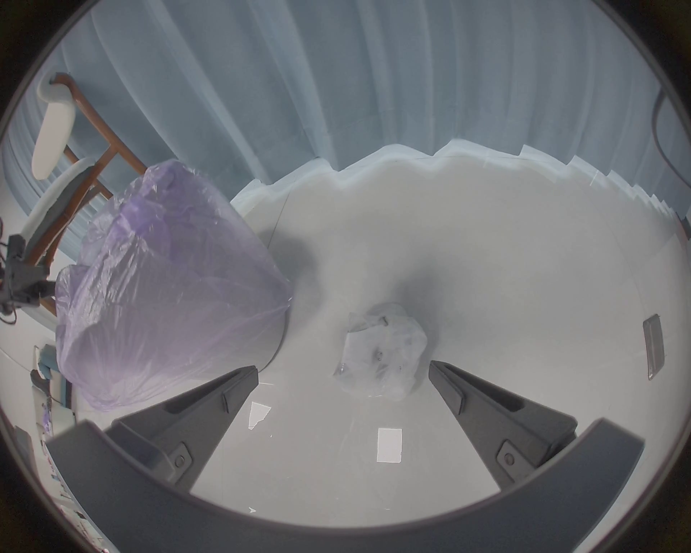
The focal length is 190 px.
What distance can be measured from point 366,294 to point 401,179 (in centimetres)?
28.4

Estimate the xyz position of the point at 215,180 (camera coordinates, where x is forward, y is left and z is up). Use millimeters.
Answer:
(445, 388, 291)

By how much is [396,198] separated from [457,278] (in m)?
0.20

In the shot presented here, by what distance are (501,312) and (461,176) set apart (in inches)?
12.04

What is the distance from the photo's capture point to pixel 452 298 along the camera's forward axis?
0.23m

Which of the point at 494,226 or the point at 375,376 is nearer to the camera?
the point at 375,376

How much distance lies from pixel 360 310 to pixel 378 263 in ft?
0.26

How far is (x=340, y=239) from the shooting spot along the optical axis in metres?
0.33

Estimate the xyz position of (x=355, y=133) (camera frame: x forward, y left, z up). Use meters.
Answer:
(0.343, -0.023, 0.316)

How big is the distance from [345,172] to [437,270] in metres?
0.35

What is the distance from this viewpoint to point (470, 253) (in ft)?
0.81

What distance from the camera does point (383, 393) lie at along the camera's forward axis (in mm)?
171

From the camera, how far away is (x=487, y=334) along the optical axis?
0.19m

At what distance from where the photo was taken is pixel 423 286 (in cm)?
24.6

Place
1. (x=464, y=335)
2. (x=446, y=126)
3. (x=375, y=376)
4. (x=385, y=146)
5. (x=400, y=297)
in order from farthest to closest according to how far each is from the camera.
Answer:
(x=385, y=146) → (x=446, y=126) → (x=400, y=297) → (x=464, y=335) → (x=375, y=376)

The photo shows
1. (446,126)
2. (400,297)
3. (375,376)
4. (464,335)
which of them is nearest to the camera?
(375,376)

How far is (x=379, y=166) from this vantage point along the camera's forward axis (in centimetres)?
42.1

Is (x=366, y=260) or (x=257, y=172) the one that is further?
(x=257, y=172)

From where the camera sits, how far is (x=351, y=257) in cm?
30.2

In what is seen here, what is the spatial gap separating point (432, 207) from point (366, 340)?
0.28m

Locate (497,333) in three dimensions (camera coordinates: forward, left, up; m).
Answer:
(0.184, -0.188, -0.069)

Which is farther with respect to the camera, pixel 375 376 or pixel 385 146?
pixel 385 146

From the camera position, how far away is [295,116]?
0.36 meters
